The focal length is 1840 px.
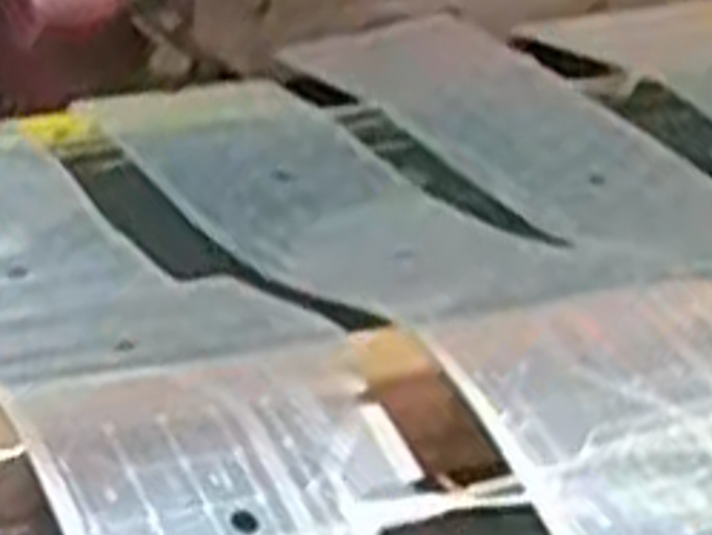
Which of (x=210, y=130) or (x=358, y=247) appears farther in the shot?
(x=210, y=130)

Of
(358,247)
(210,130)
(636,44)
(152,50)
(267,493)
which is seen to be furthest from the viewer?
(152,50)

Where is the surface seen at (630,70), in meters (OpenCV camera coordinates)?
(0.141, -0.102, 0.995)

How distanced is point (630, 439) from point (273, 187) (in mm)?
232

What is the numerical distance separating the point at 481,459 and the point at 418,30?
18.62 inches

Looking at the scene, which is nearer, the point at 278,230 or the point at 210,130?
the point at 278,230

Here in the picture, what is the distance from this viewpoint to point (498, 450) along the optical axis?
631mm

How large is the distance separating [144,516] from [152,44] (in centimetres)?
69.0

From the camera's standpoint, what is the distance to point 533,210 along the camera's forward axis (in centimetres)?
85.1

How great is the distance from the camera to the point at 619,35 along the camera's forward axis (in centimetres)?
104.3

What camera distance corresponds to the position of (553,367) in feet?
2.192

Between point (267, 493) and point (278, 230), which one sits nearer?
point (267, 493)

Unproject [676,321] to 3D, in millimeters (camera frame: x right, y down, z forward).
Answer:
(116, 20, 700)

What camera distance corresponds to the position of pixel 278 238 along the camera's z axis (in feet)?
2.570

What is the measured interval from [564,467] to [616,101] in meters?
0.375

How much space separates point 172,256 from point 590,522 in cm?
23.2

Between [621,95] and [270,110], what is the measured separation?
0.622 feet

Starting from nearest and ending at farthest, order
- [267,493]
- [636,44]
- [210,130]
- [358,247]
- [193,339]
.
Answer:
[267,493], [193,339], [358,247], [210,130], [636,44]

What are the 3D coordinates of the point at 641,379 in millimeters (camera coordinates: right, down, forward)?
(101, 40, 674)

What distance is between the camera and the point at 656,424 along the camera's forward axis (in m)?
0.659

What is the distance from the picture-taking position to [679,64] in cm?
101.3

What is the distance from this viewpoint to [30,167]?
818mm

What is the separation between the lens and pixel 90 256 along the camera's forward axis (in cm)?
74.6
